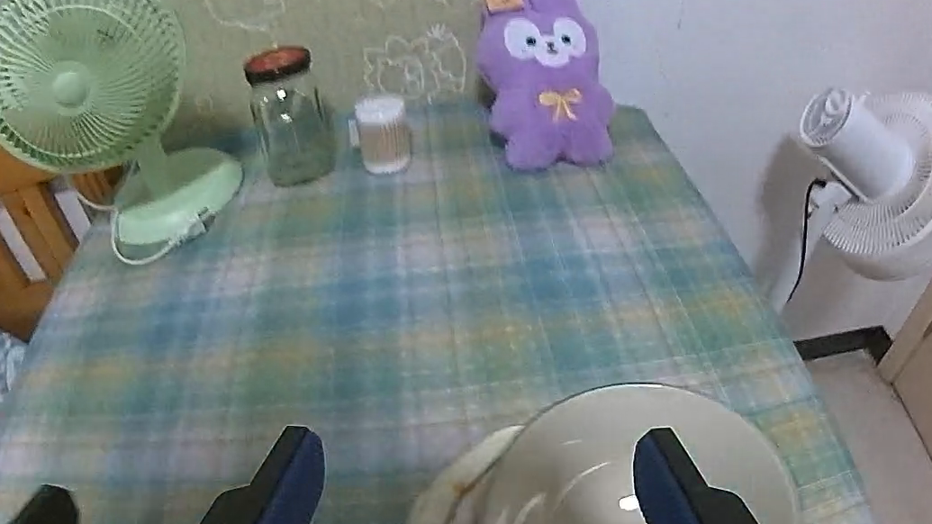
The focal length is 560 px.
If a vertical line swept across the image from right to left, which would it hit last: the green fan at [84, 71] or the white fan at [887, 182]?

the green fan

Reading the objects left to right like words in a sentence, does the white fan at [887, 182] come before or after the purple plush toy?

after

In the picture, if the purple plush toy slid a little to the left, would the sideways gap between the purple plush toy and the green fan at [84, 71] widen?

no

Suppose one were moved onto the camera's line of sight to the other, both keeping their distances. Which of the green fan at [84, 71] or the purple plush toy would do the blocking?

the green fan

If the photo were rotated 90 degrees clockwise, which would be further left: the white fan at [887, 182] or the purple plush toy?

the white fan

